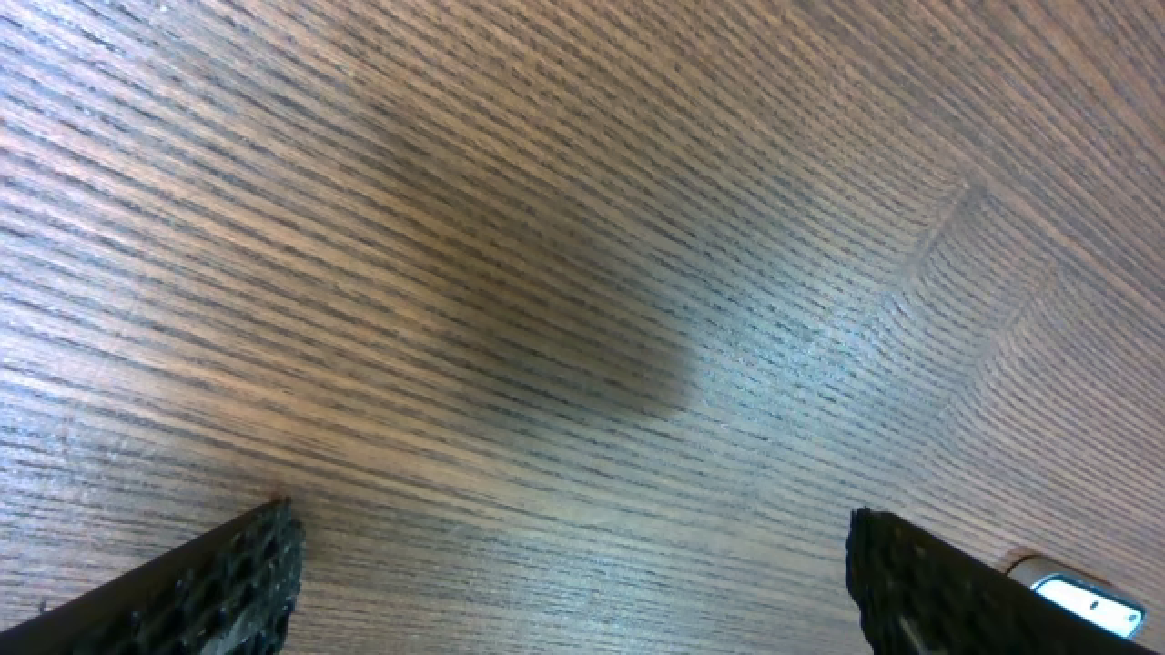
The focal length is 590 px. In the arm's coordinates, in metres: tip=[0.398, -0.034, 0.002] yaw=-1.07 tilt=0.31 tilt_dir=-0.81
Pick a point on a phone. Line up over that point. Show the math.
Phone: pixel (1074, 590)
Going straight down, the gripper lands at: (551, 478)
Offset right in the image ≈ 0.160 m
Offset up in the image ≈ -0.068 m
Image right, in the arm's axes = (cos(yaw), sin(yaw)) = (cos(-1.07), sin(-1.07)) = (0.480, -0.877)
Image up, in the arm's axes = (-sin(yaw), cos(yaw)) = (0.877, 0.480)
Move = offset right * image right + offset up * image up = 0.160 * (0.480, -0.877) + (-0.068) * (0.877, 0.480) = (0.017, -0.173) m
New position = tip + move = (0.398, -0.034) + (0.017, -0.173) = (0.415, -0.207) m
Distance to move = sqrt(0.017^2 + (-0.173)^2) = 0.174 m
Already lined up (within 0.02 m)? 0.174 >= 0.02, so no
